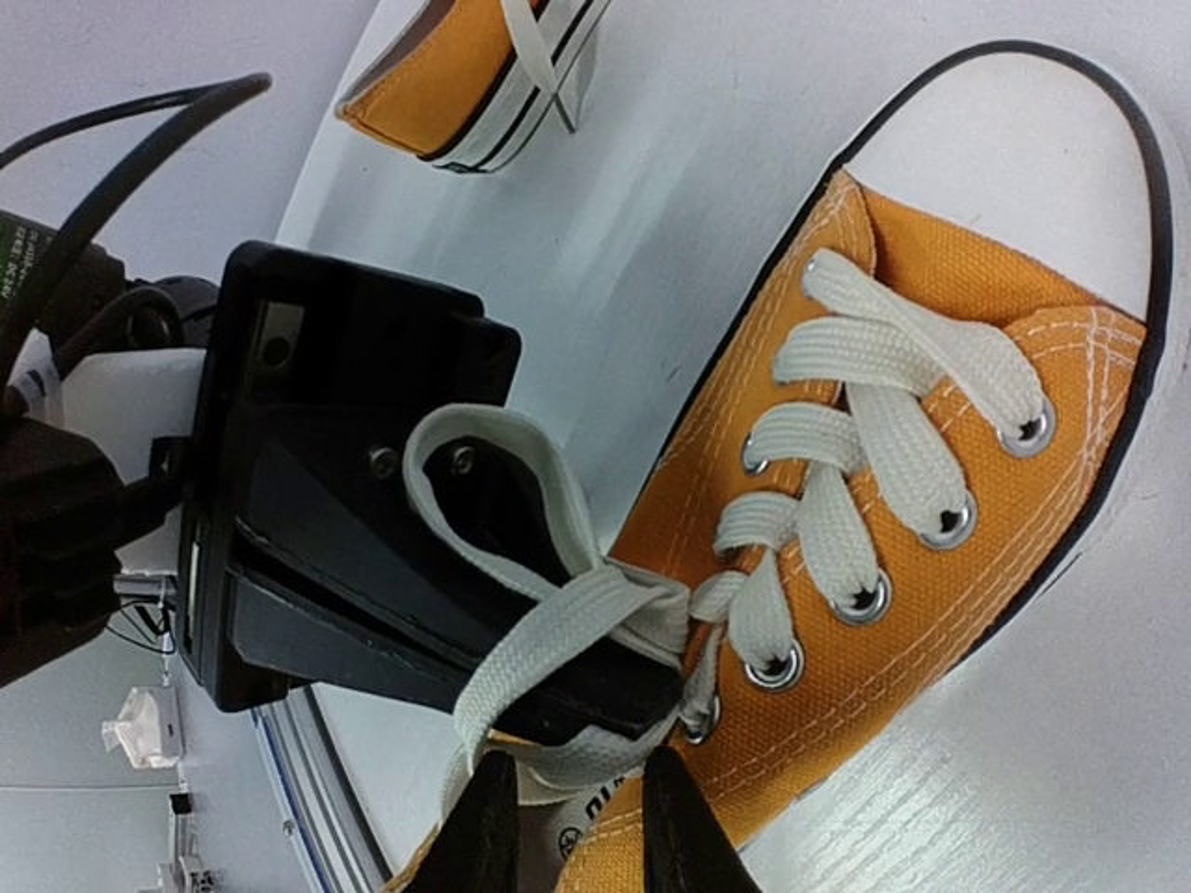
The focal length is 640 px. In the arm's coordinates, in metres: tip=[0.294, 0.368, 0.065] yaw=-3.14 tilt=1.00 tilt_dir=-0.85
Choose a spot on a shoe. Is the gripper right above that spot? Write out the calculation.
Shoe: at (460, 92)
Where the gripper would land: (595, 768)
Error right in the picture ≈ -0.095 m
Error up in the picture ≈ 0.216 m
Picture right, in the arm's axes = (cos(yaw), sin(yaw)) = (cos(-3.14), sin(-3.14)) = (-1.000, -0.002)
Picture up, in the arm's axes = (-sin(yaw), cos(yaw)) = (0.002, -1.000)
Move = error right * picture right + error up * picture up = -0.095 * (-1.000, -0.002) + 0.216 * (0.002, -1.000) = (0.095, -0.216) m
New position = tip + move = (0.294, 0.368) + (0.095, -0.216) = (0.389, 0.152) m
Length of the move = sqrt(0.095^2 + (-0.216)^2) = 0.236 m
Lined up (within 0.02 m)? 0.236 >= 0.02, so no
